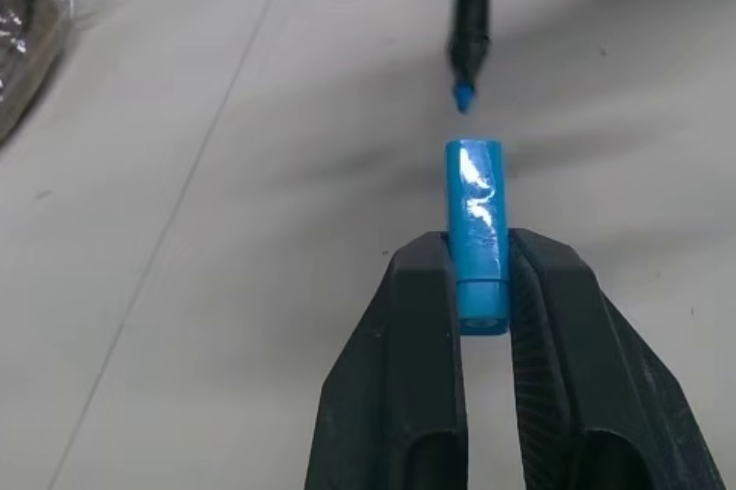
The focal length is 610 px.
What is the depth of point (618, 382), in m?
0.065
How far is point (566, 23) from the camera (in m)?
0.271
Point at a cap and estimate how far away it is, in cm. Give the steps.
Pixel: (476, 219)
Endpoints: (473, 140), (483, 334)
Span in pixels = √((483 - 473)² + (334 - 140)²) = 194 px
True span ≈ 3.5 cm
Distance from the camera = focal length · true span / span in pixels = 610 · 3.5 / 194 = 11.0 cm
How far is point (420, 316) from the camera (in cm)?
7.3
